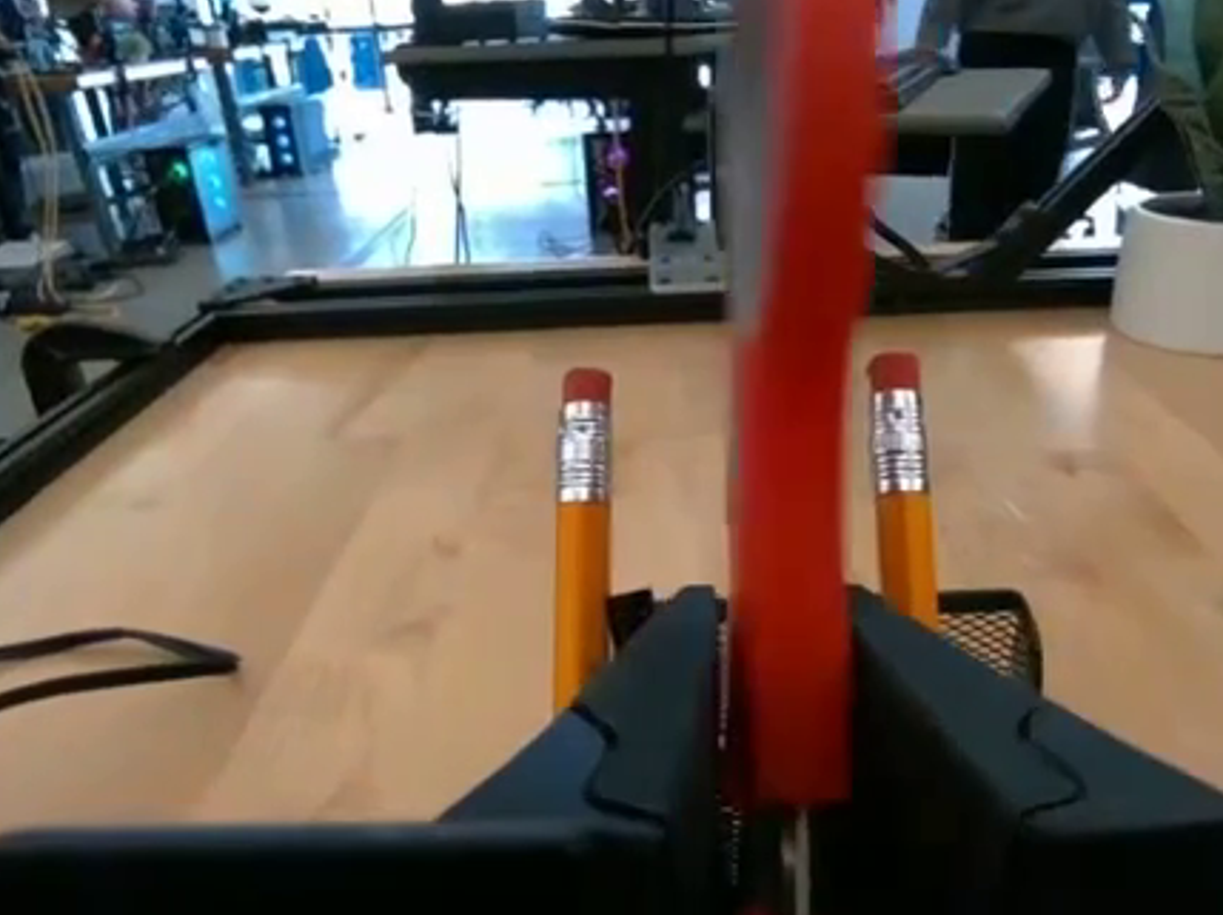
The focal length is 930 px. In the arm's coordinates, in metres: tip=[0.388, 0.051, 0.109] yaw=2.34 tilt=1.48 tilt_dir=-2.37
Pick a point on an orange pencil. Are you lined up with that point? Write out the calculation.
Orange pencil: pixel (902, 446)
Going straight down, the gripper lands at: (762, 615)
Gap right in the image ≈ 0.019 m
Gap up in the image ≈ 0.020 m
Image right, in the arm's axes = (cos(yaw), sin(yaw)) = (cos(2.34), sin(2.34)) = (-0.696, 0.718)
Image up, in the arm's axes = (-sin(yaw), cos(yaw)) = (-0.718, -0.696)
Move = gap right · image right + gap up · image up = 0.019 · (-0.696, 0.718) + 0.020 · (-0.718, -0.696) = (-0.028, 0.000) m
Goal = tip + move = (0.388, 0.051) + (-0.028, 0.000) = (0.360, 0.051) m
Length of the move = √((-0.028)² + 0.000²) = 0.028 m
Lined up (within 0.02 m)? 0.028 ≥ 0.02, so no
